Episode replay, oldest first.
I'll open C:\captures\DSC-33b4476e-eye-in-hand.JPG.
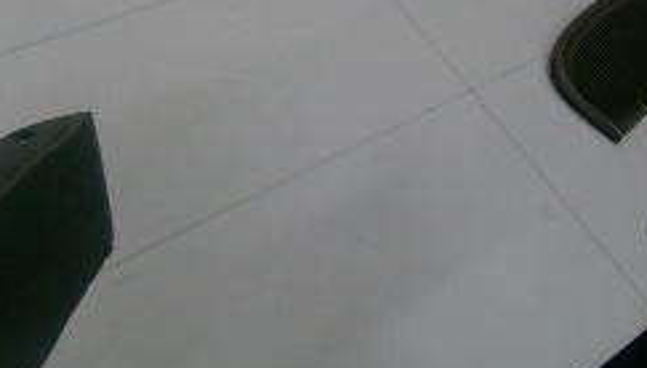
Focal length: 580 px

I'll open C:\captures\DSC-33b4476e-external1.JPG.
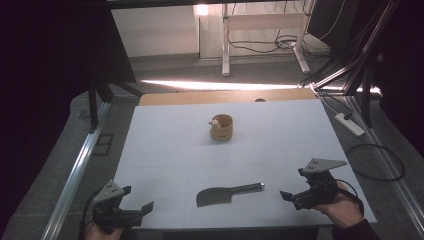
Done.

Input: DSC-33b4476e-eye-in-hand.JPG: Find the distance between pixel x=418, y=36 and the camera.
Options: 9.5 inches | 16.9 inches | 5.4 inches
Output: 9.5 inches
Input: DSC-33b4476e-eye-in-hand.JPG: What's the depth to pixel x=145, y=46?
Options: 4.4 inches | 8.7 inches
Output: 8.7 inches
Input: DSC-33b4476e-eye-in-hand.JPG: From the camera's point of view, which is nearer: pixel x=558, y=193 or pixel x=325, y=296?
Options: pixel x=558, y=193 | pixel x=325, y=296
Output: pixel x=325, y=296
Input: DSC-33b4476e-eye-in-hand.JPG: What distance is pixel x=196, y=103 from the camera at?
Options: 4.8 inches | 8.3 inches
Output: 8.3 inches
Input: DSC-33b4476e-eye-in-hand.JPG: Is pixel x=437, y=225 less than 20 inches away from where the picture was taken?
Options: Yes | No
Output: Yes
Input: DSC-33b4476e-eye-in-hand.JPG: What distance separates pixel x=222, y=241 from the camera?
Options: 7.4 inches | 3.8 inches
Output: 7.4 inches
